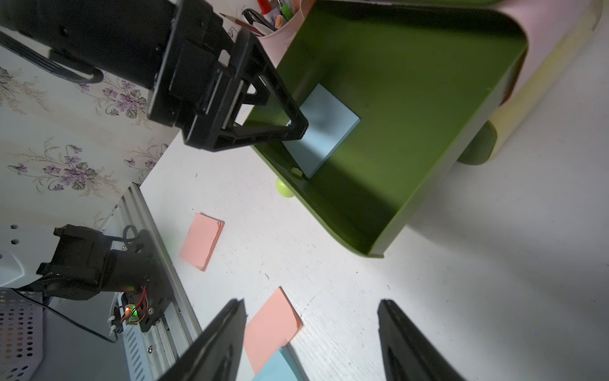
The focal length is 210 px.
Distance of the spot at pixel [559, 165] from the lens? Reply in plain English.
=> It's roughly 0.185 meters from the lens.
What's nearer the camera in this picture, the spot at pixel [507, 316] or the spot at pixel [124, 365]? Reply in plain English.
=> Pretty sure it's the spot at pixel [507, 316].
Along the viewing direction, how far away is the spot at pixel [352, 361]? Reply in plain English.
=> 0.204 meters, roughly.
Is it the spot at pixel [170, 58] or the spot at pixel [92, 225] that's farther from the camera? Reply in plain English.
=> It would be the spot at pixel [92, 225].
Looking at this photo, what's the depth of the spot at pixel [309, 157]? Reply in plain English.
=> About 0.234 meters.
